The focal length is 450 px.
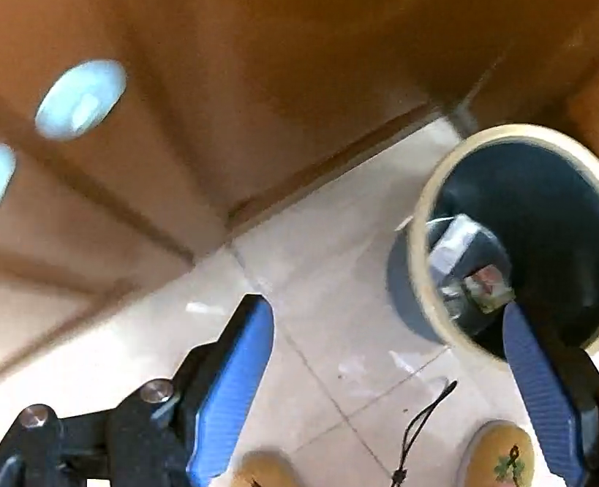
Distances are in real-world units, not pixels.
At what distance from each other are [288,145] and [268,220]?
21.3 cm

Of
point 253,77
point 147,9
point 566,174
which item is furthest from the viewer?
point 566,174

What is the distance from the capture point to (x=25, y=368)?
0.571 metres

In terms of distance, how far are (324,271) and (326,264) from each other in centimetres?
1.0

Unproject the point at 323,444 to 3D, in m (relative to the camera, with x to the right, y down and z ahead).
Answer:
(0.023, 0.270, 0.562)

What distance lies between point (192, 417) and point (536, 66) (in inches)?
19.56

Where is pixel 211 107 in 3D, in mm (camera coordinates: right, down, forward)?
(-56, -81, 266)

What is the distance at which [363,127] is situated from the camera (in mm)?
468

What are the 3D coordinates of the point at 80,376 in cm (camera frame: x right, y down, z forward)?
(-31.8, 19.3, 57.3)

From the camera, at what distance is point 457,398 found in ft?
1.874

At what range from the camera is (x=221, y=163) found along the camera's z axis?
0.359 metres

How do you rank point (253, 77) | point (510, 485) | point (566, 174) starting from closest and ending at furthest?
1. point (253, 77)
2. point (566, 174)
3. point (510, 485)

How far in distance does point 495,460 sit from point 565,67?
504 millimetres

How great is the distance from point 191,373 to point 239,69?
19.6cm

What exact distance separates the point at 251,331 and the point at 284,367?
1.620 feet

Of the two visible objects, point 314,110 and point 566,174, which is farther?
point 566,174

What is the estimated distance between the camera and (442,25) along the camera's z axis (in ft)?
1.033

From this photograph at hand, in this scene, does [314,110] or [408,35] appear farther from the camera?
[314,110]

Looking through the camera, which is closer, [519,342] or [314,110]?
[519,342]

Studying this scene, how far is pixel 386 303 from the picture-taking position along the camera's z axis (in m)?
0.595

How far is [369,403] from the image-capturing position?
0.573m

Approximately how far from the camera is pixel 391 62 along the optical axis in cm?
34.3

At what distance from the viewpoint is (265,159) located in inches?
16.08
